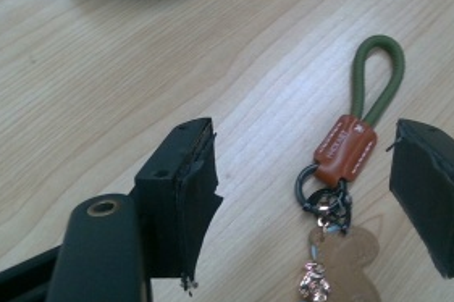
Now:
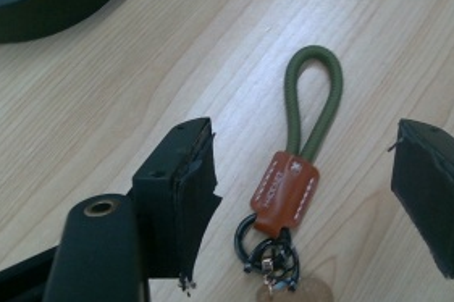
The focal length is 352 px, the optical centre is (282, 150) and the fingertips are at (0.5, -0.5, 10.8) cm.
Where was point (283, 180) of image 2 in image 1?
[346, 138]
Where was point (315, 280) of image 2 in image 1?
[364, 230]
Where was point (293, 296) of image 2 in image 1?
[342, 240]
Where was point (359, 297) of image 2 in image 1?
[400, 255]
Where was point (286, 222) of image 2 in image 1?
[344, 174]
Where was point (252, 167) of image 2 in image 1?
[317, 127]
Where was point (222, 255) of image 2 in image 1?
[281, 197]
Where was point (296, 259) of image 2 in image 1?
[349, 209]
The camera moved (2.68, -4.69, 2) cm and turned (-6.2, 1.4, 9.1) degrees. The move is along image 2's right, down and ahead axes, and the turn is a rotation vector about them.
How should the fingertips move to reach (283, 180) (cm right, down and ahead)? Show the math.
In image 1: (346, 138)
Lens distortion: small
With the camera's turn undone = (346, 138) rotated by (6.2, -1.4, -9.1) degrees = (332, 90)
Parallax in y = 90 − 180 = -90 px
Pixels from centre = 90 − 150 = -60 px
Depth = (focal length × move down − pixels from centre × move ahead) / parallax = (352 × (-4.69) − (-60) × 2) / (-90) = (-1650.88 − (-120)) / (-90) = -1530.88 / (-90) = 17.0 cm
Right of the camera = (x − centre x) × depth / focal length = (283 − 282) × 17.0 / 352 = 0.0 cm
Down from the camera = (y − centre y) × depth / focal length = (180 − 150) × 17.0 / 352 = 1.4 cm
Offset = (right, down, depth) − fingertips = (0.0, 1.4, 17.0) − (0.5, -0.5, 10.8) = (-0.5, 1.9, 6.2) cm
Is that point where the fingertips would close? no
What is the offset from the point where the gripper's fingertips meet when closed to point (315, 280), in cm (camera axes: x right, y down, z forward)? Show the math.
In image 1: (364, 230)
Lens distortion: small
With the camera's turn undone = (364, 230) rotated by (6.2, -1.4, -9.1) degrees = (362, 178)
Parallax in y = 178 − 280 = -102 px
Pixels from centre = 178 − 150 = 28 px
Depth = (focal length × move down − pixels from centre × move ahead) / parallax = (352 × (-4.69) − 28 × 2) / (-102) = (-1650.88 − 56) / (-102) = -1706.88 / (-102) = 16.7 cm
Right of the camera = (x − centre x) × depth / focal length = (315 − 282) × 16.7 / 352 = 1.6 cm
Down from the camera = (y − centre y) × depth / focal length = (280 − 150) × 16.7 / 352 = 6.2 cm
Offset = (right, down, depth) − fingertips = (1.6, 6.2, 16.7) − (0.5, -0.5, 10.8) = (1.1, 6.7, 5.9) cm
Is that point where the fingertips would close? no
